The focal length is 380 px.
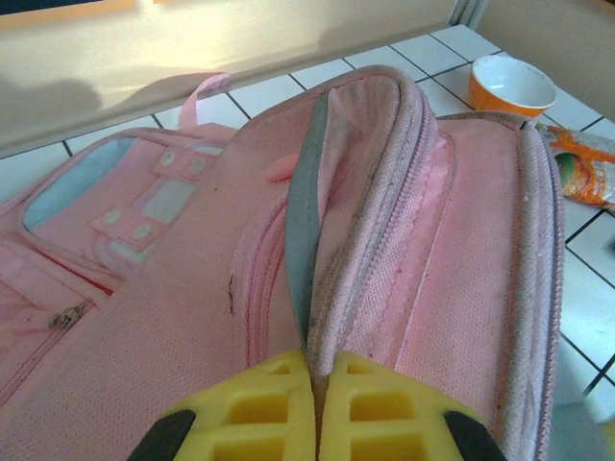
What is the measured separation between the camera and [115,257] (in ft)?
1.125

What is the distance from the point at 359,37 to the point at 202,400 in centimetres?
66.7

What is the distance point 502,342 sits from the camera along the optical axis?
0.101 metres

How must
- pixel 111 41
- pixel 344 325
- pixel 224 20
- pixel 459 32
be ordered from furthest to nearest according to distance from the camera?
1. pixel 459 32
2. pixel 224 20
3. pixel 111 41
4. pixel 344 325

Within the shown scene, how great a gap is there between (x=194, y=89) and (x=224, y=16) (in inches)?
3.80

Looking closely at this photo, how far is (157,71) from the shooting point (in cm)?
45.5

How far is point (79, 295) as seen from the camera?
321 mm

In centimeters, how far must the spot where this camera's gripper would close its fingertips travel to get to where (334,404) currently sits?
2.8

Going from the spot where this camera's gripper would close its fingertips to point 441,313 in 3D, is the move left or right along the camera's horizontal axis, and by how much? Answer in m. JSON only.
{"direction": "right", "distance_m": 0.038}

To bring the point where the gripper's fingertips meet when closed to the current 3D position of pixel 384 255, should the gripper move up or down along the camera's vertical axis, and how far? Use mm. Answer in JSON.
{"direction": "up", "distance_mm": 28}

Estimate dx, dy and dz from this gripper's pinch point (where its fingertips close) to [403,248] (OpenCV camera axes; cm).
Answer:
(2.8, -2.9, 2.1)

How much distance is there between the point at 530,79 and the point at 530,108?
0.091 meters

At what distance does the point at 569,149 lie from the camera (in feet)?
1.542

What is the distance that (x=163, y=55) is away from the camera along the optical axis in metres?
0.447

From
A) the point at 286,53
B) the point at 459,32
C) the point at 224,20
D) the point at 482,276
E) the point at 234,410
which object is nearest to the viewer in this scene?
the point at 234,410

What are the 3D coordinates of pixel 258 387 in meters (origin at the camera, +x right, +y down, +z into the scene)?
(-0.009, 0.030, 0.072)

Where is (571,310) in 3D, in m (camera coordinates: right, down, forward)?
(0.263, 0.077, 0.373)

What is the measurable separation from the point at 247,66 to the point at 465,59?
37.1 centimetres

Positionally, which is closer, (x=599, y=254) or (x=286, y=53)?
(x=599, y=254)

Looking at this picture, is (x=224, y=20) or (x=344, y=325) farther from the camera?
(x=224, y=20)

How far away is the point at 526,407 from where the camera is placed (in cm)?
9.0

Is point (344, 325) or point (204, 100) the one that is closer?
point (344, 325)

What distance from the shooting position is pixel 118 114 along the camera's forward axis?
0.452 meters

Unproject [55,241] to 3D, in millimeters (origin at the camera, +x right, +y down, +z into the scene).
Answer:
(-233, 8, 350)

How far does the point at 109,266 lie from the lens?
33.7 centimetres

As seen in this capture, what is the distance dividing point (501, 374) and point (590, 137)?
1.765 feet

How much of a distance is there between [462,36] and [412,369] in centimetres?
74.2
